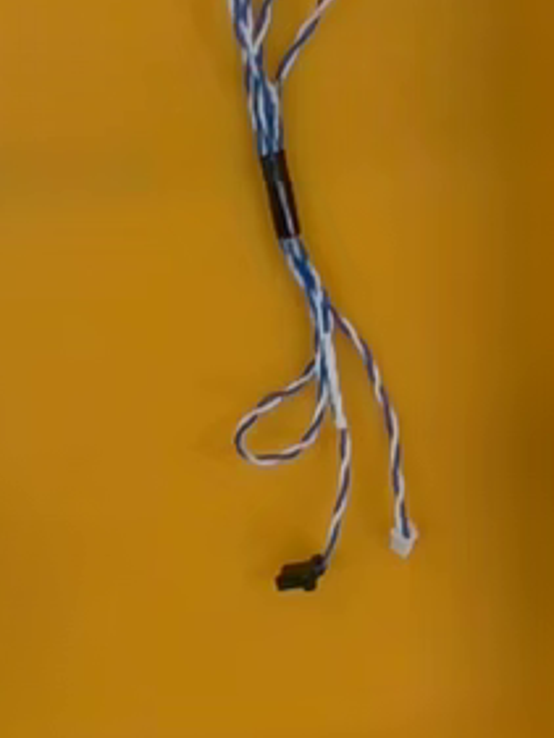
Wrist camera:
- depth of the spot at pixel 59,51
Use centimeters. Return JSON.
- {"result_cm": 22.4}
- Does the gap between the lens and the spot at pixel 106,316 exceed 10 centimeters? Return JSON.
- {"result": true}
- Find the distance between the spot at pixel 190,534 and the spot at pixel 74,303. Use centimeters. Return JSON.
- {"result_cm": 6.4}
- The spot at pixel 106,316 is how far from the spot at pixel 59,51 in centimeters? Return JSON.
- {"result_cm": 6.0}
- How far do you reckon the spot at pixel 452,384 is from the spot at pixel 85,384 in centimeters? Return JSON.
- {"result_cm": 8.7}
